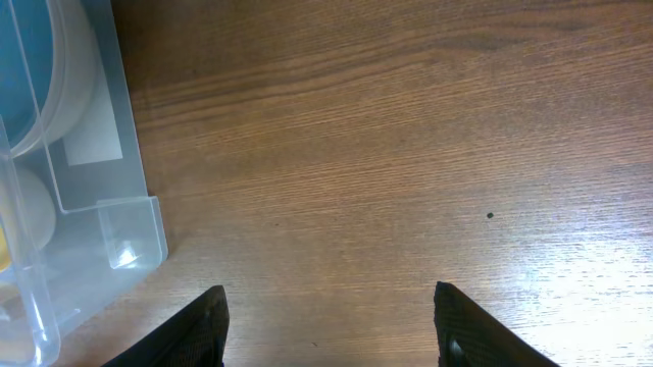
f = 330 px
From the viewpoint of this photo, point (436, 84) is 25.3 centimetres away.
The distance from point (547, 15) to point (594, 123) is 8.3 centimetres.
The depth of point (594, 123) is 23.3 centimetres.
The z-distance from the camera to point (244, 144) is 29.6 centimetres.
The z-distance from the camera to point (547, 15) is 22.9 centimetres.
